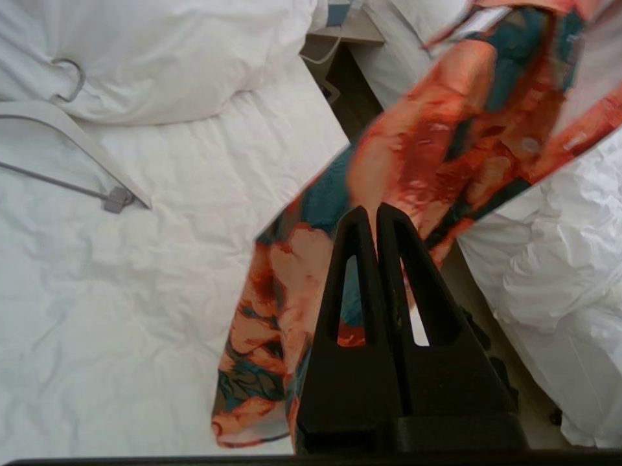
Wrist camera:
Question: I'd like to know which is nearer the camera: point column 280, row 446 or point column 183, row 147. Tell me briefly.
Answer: Pretty sure it's point column 280, row 446.

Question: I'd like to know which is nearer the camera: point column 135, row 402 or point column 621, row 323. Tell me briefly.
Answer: Pretty sure it's point column 135, row 402.

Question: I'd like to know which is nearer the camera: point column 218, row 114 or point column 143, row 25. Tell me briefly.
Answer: Pretty sure it's point column 143, row 25.

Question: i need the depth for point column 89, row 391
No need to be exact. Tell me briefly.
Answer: Roughly 60 centimeters.

